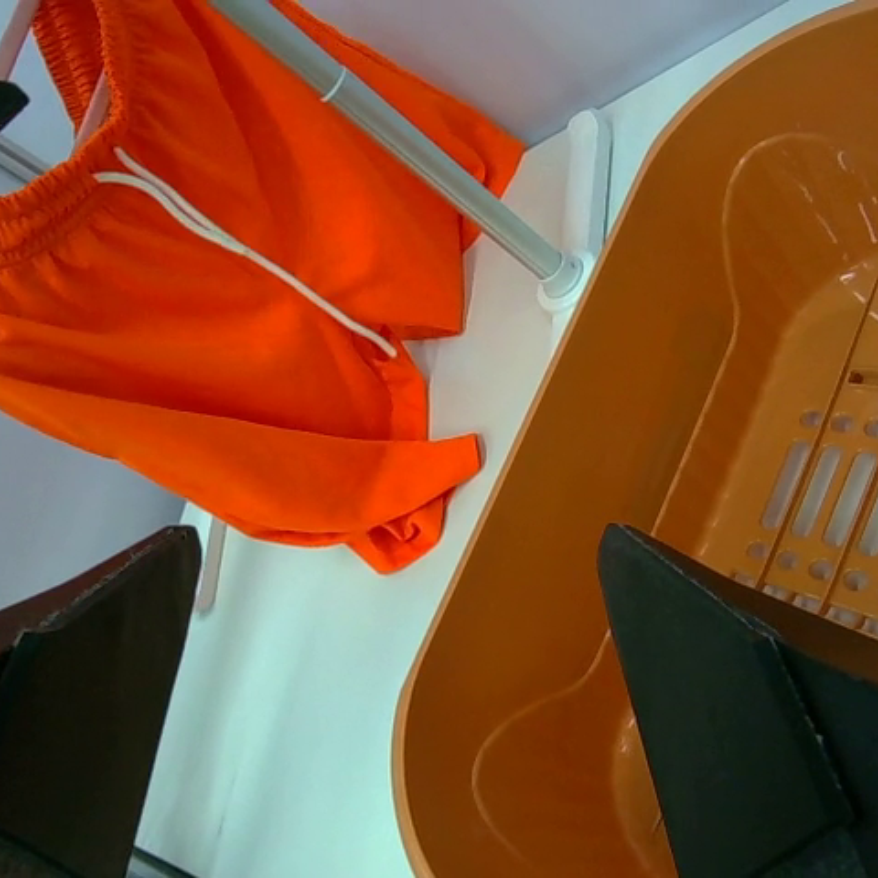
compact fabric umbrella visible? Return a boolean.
false

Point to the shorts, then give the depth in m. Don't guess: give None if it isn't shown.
column 178, row 330, 0.51 meters

